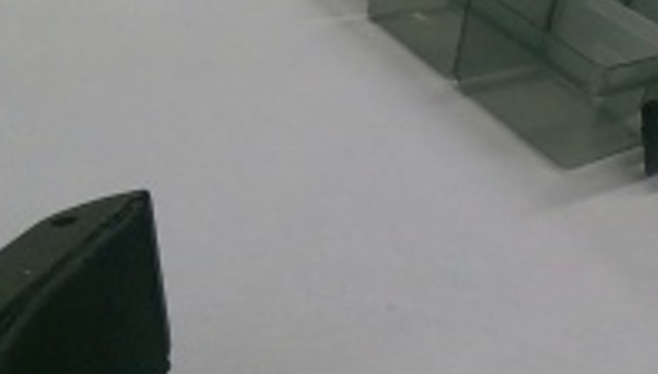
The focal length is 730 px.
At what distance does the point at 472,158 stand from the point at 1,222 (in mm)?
138

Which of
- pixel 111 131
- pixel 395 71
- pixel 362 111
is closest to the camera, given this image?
pixel 111 131

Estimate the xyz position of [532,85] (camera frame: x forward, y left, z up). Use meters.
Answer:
(0.241, -0.070, 0.035)

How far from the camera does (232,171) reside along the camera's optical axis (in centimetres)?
22.4

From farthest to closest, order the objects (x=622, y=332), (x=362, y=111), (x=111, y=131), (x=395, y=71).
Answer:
(x=395, y=71) → (x=362, y=111) → (x=111, y=131) → (x=622, y=332)

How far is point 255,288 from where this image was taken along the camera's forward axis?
18.7cm

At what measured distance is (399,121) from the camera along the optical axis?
256mm

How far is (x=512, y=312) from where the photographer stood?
18.7cm

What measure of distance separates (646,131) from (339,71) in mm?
116

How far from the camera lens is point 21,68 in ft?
0.848

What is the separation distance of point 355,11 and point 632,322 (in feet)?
0.625

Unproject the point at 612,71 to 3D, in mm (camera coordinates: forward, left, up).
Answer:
(213, -87, 36)

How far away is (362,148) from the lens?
0.240 m

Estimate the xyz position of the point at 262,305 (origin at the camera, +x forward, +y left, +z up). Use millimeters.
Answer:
(183, 16, -29)

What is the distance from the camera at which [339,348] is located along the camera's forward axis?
173mm

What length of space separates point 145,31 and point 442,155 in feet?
0.413

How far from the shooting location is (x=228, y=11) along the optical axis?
0.310 m

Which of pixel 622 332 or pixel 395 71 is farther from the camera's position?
pixel 395 71

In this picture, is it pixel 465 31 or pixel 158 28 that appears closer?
pixel 465 31

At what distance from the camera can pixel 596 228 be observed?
21.7 centimetres

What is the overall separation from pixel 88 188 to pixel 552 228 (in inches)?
5.30

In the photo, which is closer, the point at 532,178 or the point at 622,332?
the point at 622,332

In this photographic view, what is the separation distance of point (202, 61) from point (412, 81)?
7.8cm
